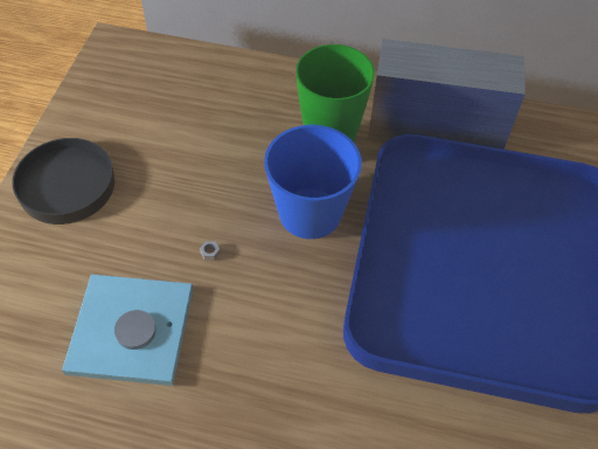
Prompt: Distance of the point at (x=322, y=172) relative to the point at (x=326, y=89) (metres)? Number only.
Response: 0.09

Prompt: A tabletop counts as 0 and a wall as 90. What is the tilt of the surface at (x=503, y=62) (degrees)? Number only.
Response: 0

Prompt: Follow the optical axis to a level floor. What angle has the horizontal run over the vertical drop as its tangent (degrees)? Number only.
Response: 35

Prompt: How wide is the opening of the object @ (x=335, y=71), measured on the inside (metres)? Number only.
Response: 0.07

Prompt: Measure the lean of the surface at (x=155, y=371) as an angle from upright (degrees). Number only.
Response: 90

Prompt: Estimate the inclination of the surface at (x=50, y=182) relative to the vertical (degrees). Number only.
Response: 90

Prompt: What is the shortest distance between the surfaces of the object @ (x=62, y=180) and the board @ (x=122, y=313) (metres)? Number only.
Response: 0.07

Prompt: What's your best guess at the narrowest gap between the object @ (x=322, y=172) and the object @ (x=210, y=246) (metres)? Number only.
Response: 0.06

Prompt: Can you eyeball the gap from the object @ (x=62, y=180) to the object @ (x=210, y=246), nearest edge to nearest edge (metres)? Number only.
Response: 0.11

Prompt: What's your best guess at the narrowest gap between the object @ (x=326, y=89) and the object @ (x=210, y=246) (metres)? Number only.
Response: 0.14

